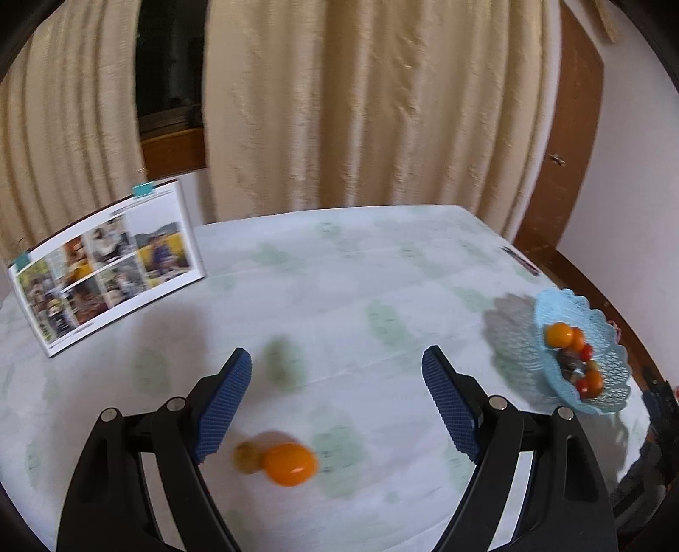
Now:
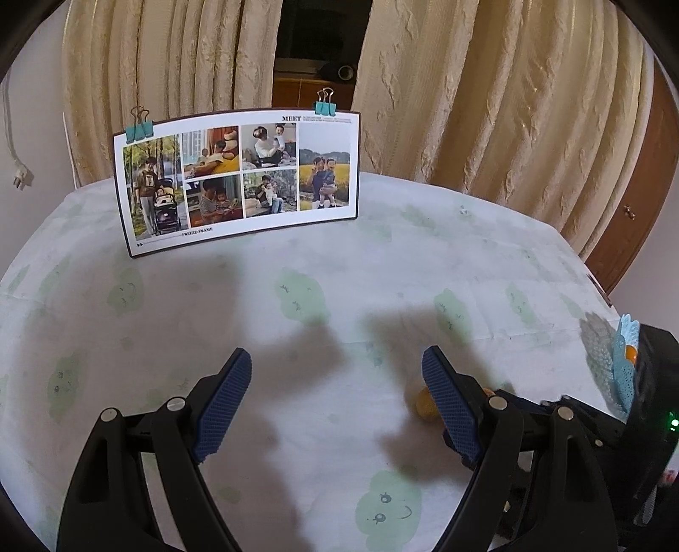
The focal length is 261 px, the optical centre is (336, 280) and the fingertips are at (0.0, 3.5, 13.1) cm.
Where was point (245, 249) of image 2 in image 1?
[119, 332]
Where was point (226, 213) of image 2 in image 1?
[98, 308]
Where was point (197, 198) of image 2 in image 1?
[75, 302]
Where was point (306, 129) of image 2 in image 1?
[133, 216]
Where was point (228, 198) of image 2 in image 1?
[95, 295]
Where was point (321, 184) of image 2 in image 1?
[160, 260]
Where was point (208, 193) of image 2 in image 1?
[80, 295]
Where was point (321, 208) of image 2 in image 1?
[169, 279]
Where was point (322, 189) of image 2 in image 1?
[162, 263]
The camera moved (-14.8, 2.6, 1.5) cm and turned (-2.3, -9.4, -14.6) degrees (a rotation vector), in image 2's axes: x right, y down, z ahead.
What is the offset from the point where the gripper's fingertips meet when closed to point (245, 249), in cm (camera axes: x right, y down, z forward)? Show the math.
Match in image 1: (119, 332)
Lens distortion: too large to triangulate
Estimated depth ~ 27.4 cm
Right of the camera ~ -10.0 cm
Down from the camera ~ -3.4 cm
Offset = (right, down, depth) - fingertips = (-10.0, -3.4, 27.4) - (0.0, 3.5, 13.1) = (-10.0, -6.9, 14.3) cm
Would closing now pinch that exact spot? no
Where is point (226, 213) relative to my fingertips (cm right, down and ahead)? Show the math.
Match in image 1: (98, 308)
Lens distortion: too large to triangulate
Estimated depth ~ 26.9 cm
Right of the camera ~ -12.4 cm
Down from the camera ~ -7.5 cm
Offset = (right, down, depth) - fingertips = (-12.4, -7.5, 26.9) - (0.0, 3.5, 13.1) = (-12.4, -11.0, 13.8) cm
Would closing now pinch that exact spot? no
